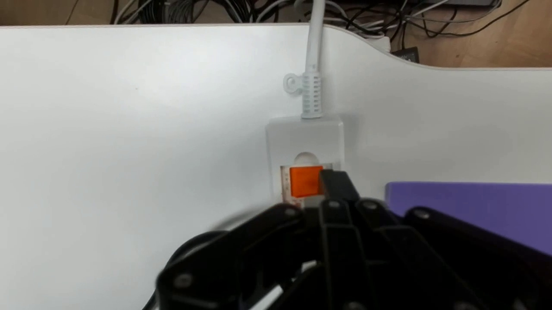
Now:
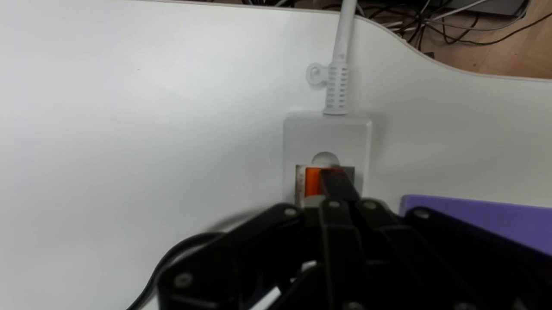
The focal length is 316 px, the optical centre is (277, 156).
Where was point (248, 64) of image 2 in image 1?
[231, 78]
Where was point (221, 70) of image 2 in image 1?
[207, 85]
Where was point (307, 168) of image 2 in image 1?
[291, 168]
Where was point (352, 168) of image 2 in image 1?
[331, 164]
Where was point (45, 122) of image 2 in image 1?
[50, 145]
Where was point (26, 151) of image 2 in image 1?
[34, 173]
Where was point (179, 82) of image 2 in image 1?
[170, 99]
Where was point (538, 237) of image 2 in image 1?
[508, 214]
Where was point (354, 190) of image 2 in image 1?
on the gripper
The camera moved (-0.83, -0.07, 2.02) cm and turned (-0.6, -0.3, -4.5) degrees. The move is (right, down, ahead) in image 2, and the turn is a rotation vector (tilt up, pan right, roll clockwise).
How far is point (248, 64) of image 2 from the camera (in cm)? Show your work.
Same point in image 1: (231, 78)
Lens distortion: small
With the camera's turn undone = (231, 78) rotated by (0.6, 0.3, 4.5) degrees = (239, 71)
Shift in x = 239 − 248 = -9 px, too small to triangulate
Depth ≈ 20.5 cm
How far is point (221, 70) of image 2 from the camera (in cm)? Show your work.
Same point in image 1: (207, 85)
Lens distortion: small
With the camera's turn undone = (207, 85) rotated by (0.6, 0.3, 4.5) degrees = (214, 76)
Shift in x = 214 − 221 = -7 px, too small to triangulate
Depth ≈ 20.7 cm
